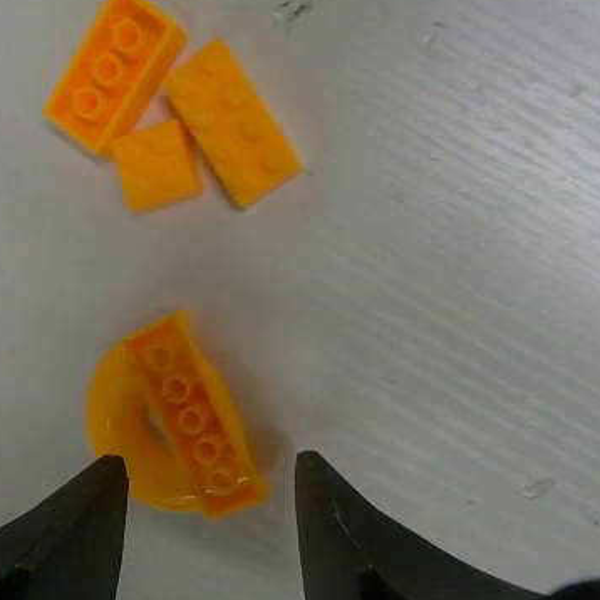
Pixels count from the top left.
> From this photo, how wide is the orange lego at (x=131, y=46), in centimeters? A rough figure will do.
2 cm
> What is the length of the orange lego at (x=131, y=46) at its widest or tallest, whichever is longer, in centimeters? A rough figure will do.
3 cm
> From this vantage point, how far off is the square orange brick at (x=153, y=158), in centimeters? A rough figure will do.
14 cm
